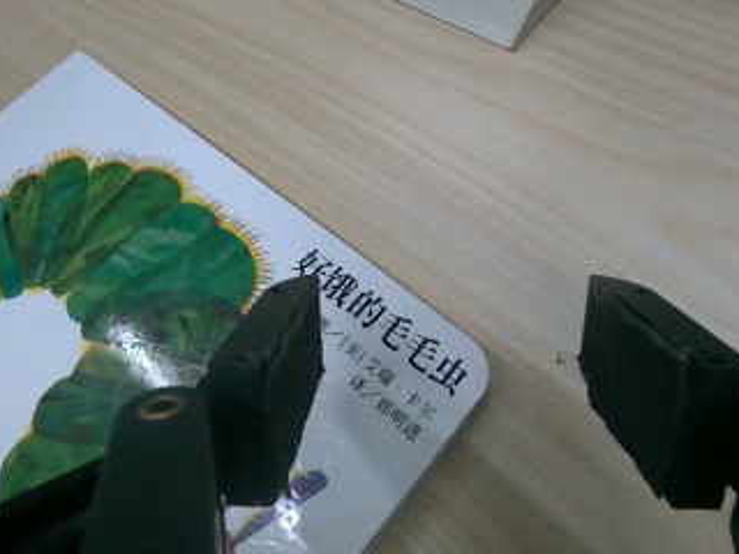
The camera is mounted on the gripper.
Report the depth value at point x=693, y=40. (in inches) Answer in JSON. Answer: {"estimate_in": 6.0}
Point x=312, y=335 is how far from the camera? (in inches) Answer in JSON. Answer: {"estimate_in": 3.6}
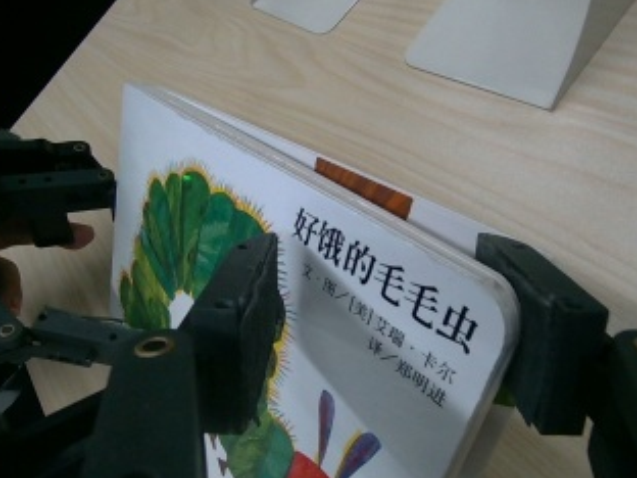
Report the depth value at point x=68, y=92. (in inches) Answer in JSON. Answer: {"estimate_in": 16.0}
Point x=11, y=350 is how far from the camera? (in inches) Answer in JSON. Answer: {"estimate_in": 6.7}
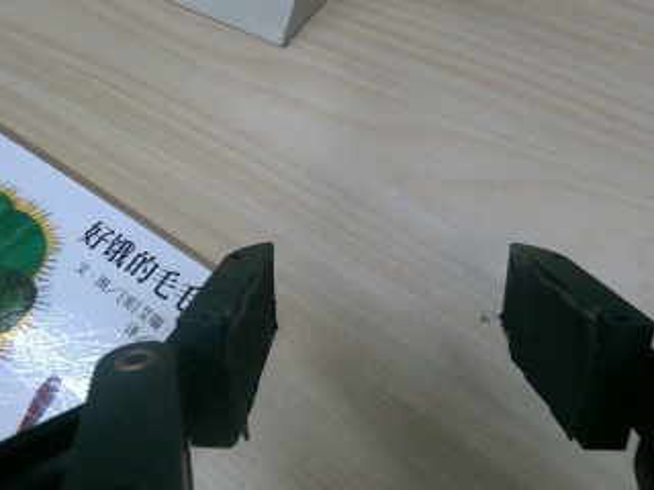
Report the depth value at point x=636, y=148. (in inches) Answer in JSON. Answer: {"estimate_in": 5.5}
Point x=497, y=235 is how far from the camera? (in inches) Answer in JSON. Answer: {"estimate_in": 5.3}
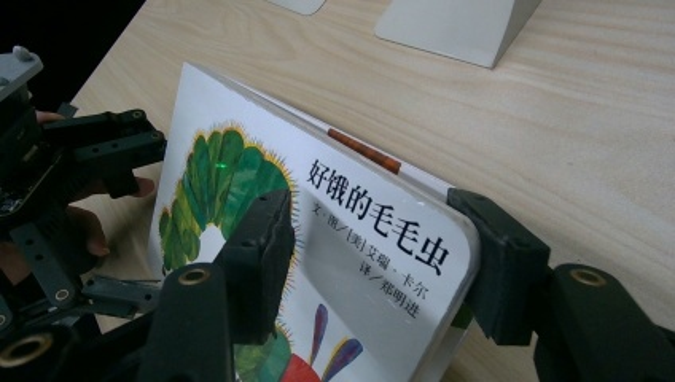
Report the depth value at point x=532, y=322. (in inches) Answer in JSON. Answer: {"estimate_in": 2.9}
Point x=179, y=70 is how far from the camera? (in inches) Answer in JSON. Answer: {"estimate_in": 12.6}
